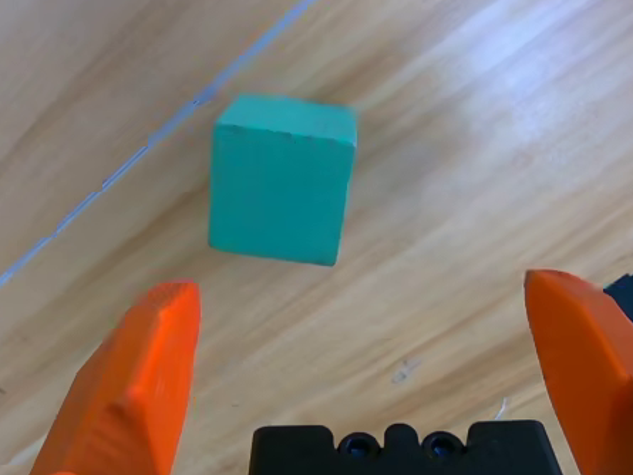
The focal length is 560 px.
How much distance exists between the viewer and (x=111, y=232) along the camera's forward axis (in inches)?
8.59

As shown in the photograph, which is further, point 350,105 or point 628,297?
point 628,297

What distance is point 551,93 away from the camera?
0.612 feet

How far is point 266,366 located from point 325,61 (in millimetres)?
130

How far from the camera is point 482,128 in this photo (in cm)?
19.3

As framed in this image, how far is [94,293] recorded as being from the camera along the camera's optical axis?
231mm

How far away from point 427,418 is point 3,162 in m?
0.204

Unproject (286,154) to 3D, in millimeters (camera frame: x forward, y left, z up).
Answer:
(158, 8, 23)

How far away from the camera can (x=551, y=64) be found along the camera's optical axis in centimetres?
18.3

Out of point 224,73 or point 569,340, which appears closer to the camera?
point 569,340

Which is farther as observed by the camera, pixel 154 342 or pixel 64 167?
pixel 64 167

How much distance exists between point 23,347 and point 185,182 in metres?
0.112

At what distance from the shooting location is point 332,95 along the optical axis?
7.52 inches

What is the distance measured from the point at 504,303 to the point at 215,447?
5.97 inches

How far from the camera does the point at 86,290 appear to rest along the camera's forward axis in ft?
0.755

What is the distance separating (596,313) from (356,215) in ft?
0.369

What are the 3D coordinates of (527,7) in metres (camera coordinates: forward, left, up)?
(0.176, -0.066, 0.072)

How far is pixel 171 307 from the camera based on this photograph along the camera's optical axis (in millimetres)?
117

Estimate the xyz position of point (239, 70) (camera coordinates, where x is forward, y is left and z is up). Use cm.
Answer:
(18.9, 2.5, 5.5)

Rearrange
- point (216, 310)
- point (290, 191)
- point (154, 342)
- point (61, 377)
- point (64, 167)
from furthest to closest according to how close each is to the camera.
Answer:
point (61, 377) → point (216, 310) → point (64, 167) → point (290, 191) → point (154, 342)

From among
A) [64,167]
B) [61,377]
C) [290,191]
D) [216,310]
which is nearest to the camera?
[290,191]

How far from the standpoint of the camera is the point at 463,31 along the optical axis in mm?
180

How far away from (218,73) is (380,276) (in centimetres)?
9.6
